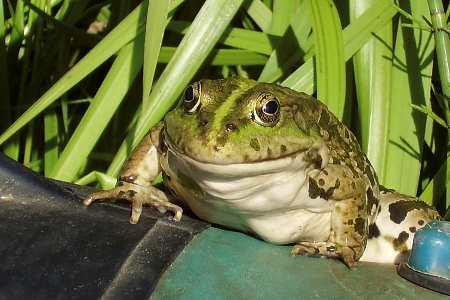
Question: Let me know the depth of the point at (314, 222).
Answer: About 7.3 inches.

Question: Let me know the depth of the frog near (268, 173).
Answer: About 6.6 inches.

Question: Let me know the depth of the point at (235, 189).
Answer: About 6.6 inches.

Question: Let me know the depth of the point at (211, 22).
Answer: About 7.7 inches.

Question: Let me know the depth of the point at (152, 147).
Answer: About 7.5 inches.

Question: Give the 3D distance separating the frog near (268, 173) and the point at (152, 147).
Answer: About 1.4 inches.

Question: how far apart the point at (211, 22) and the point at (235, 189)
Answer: About 2.0 inches.

